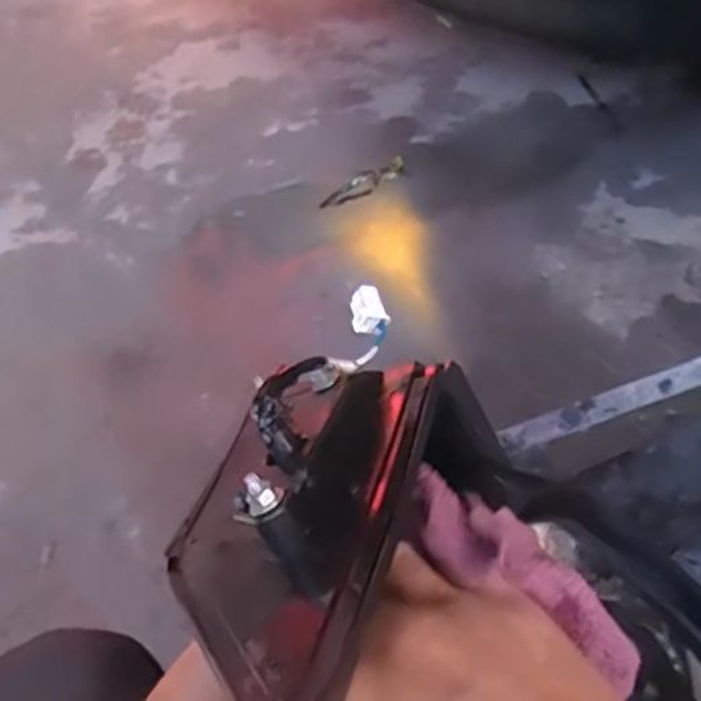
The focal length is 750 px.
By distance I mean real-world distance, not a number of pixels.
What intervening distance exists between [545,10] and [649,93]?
1.419 ft

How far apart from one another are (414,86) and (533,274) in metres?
0.716

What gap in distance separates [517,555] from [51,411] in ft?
3.590

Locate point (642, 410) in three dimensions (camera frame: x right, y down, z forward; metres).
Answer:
(0.242, 0.050, 0.623)

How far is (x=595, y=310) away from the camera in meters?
1.189

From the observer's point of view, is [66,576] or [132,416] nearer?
[66,576]

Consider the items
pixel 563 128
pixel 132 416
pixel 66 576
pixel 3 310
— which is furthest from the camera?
pixel 563 128

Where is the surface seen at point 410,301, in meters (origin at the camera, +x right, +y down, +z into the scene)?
(0.103, -0.085, 1.296)

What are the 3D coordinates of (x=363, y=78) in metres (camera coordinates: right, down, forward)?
(0.031, -0.654, 1.804)

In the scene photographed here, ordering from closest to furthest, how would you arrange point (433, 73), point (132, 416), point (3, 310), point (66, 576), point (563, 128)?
1. point (66, 576)
2. point (132, 416)
3. point (3, 310)
4. point (563, 128)
5. point (433, 73)

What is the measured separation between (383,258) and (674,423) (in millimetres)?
844

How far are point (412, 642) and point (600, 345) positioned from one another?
975 mm

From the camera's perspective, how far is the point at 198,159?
165.7 centimetres

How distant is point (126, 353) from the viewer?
1.285 metres

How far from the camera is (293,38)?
1918 mm

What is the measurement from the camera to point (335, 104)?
174.7 cm

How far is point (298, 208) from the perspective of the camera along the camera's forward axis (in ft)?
4.962

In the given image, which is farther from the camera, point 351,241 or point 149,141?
point 149,141

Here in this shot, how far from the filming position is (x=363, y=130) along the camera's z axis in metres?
1.663

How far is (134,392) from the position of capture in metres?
1.237

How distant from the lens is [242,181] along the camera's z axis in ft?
5.213

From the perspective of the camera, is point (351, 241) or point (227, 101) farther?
point (227, 101)

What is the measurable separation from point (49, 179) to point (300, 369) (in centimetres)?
151.5
